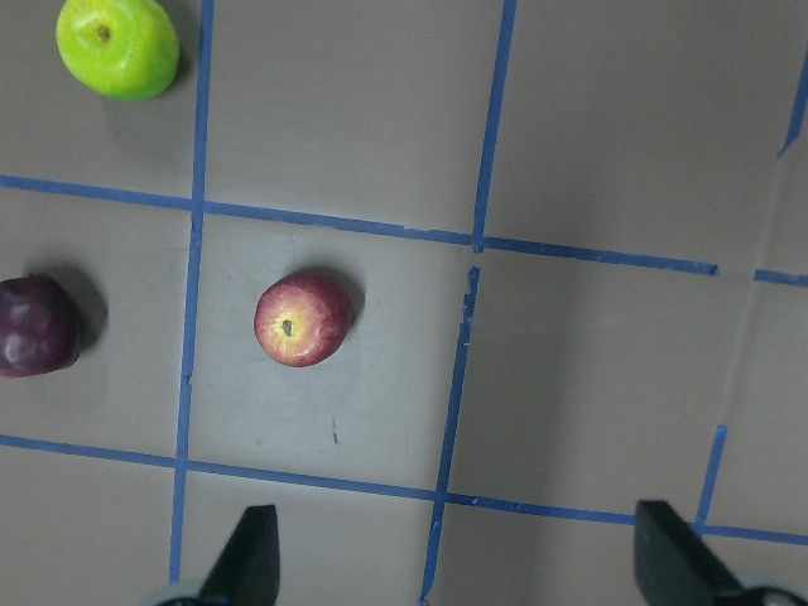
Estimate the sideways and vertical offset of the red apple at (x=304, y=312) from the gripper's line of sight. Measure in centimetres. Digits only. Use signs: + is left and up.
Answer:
(9.4, 1.9)
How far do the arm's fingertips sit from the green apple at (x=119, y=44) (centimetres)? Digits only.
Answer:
41.2
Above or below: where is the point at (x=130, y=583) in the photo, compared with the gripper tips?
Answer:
below
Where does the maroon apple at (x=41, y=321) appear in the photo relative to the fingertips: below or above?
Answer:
above
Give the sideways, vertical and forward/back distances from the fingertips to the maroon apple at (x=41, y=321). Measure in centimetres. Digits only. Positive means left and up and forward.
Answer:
(30.4, 1.1, 30.1)
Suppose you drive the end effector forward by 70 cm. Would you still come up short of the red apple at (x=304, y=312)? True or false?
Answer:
false
